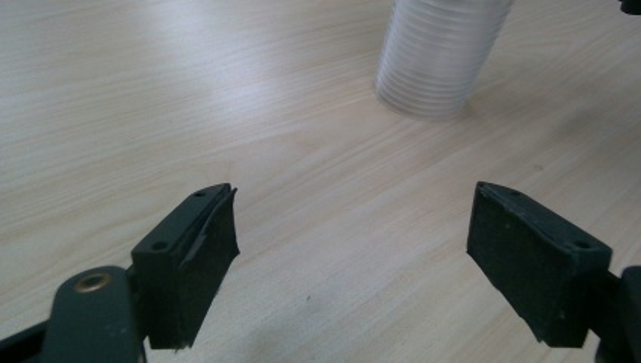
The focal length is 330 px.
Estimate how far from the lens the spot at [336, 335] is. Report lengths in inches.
5.5 in.
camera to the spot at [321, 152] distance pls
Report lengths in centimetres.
20.8 cm.
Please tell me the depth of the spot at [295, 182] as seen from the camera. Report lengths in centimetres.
19.1 cm.
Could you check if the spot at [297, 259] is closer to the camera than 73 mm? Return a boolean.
False
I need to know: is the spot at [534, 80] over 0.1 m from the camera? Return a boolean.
True
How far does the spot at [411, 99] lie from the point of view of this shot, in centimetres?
22.7 cm.
